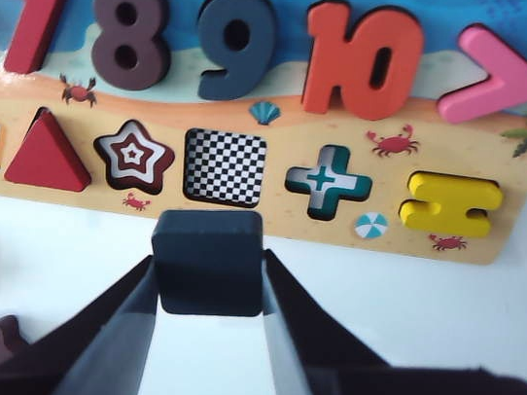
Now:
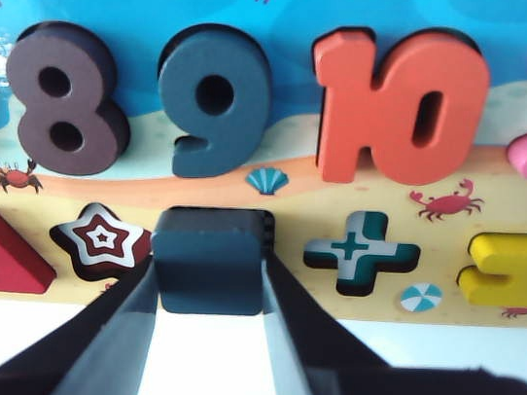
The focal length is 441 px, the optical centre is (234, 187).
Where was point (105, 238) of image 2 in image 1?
[134, 155]
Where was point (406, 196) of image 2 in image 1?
[364, 134]
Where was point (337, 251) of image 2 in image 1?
[311, 182]
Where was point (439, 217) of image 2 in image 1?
[387, 155]
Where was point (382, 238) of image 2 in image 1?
[345, 171]
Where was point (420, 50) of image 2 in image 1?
[379, 16]
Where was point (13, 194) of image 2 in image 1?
[72, 106]
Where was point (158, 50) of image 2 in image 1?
[200, 1]
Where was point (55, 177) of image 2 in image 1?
[108, 94]
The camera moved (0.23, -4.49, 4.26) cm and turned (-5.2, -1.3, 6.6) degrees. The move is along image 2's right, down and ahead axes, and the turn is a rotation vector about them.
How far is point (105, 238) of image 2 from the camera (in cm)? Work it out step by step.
Match in image 1: (134, 155)
Lens distortion: small
Without the rotation = (134, 155) rotated by (5.2, 1.3, -6.6) degrees = (138, 126)
Disparity in y = 126 − 238 = -112 px
Pixels from centre = 126 − 187 = -61 px
Depth = (focal length × move down − pixels from centre × move ahead) ÷ disparity = (441 × (-4.49) − (-61) × 4.26) ÷ (-112) = (-1980.09 − (-259.86)) ÷ (-112) = -1720.23 ÷ (-112) = 15.4 cm
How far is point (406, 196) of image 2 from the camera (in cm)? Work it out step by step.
Match in image 1: (364, 134)
Lens distortion: small
Without the rotation = (364, 134) rotated by (5.2, 1.3, -6.6) degrees = (368, 77)
Disparity in y = 77 − 196 = -119 px
Pixels from centre = 77 − 187 = -110 px
Depth = (focal length × move down − pixels from centre × move ahead) ÷ disparity = (441 × (-4.49) − (-110) × 4.26) ÷ (-119) = (-1980.09 − (-468.6)) ÷ (-119) = -1511.49 ÷ (-119) = 12.7 cm
